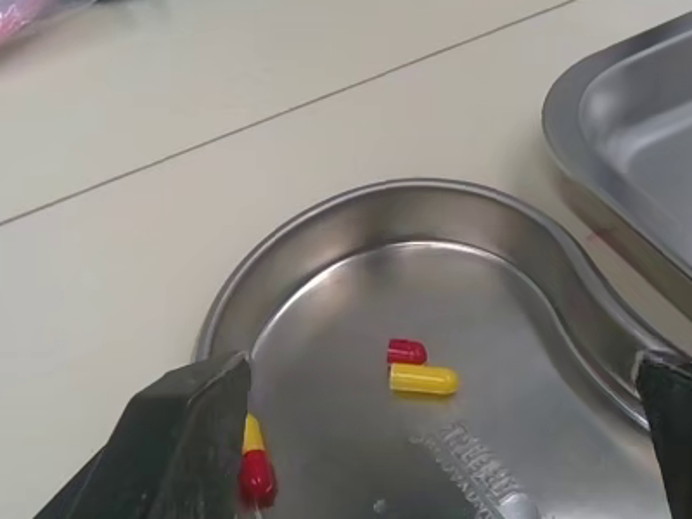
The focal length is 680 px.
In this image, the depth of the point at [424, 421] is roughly 178 mm.
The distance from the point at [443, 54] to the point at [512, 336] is 156 mm.
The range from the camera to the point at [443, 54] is 298 mm.
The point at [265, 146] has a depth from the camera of 274 mm.
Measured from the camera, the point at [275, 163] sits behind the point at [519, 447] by 97 mm.
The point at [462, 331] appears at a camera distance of 192 mm.
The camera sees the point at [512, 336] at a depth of 187 mm.
